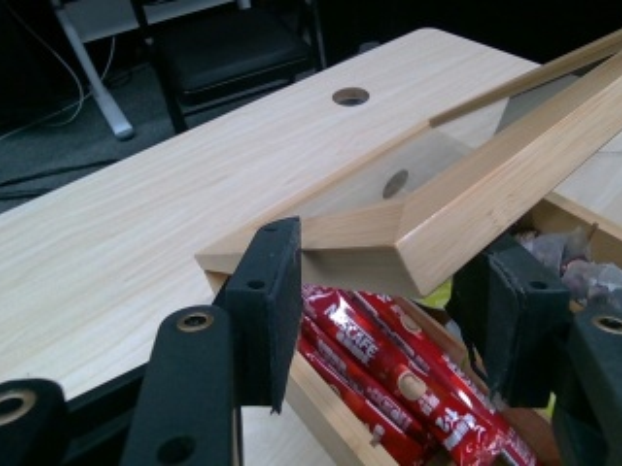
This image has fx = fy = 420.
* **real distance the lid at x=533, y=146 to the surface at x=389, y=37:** 186.6 cm.
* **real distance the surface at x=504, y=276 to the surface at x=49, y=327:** 37.5 cm.
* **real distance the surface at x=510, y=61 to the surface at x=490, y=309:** 62.7 cm.
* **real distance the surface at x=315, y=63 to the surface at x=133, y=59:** 133.3 cm.
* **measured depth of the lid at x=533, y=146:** 8.7 cm.
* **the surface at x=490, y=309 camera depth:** 7.8 cm.
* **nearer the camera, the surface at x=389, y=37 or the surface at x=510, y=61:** The surface at x=510, y=61.
